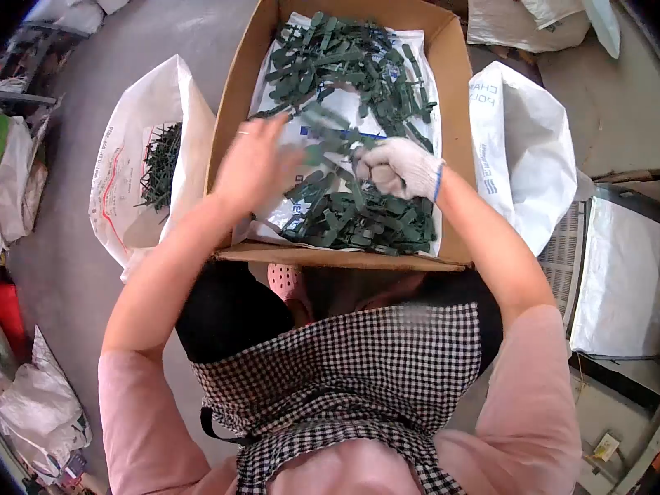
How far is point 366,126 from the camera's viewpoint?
58.9 centimetres

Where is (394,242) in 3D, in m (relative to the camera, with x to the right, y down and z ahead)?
(0.136, -0.010, 0.522)

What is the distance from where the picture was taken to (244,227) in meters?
0.497

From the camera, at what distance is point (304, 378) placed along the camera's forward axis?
381 mm

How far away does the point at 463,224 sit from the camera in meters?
0.286

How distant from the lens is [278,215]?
0.557m

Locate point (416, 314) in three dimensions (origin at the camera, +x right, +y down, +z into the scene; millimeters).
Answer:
(138, 107, 379)

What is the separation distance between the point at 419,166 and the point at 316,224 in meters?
0.295

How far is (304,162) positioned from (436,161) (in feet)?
1.103

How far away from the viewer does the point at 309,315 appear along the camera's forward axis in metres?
0.710

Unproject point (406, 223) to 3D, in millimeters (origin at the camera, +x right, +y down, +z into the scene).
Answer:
(163, -52, 522)

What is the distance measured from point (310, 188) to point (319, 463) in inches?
20.12

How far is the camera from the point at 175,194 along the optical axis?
0.371m

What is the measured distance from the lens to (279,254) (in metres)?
0.403

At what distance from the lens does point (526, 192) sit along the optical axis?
0.408 m
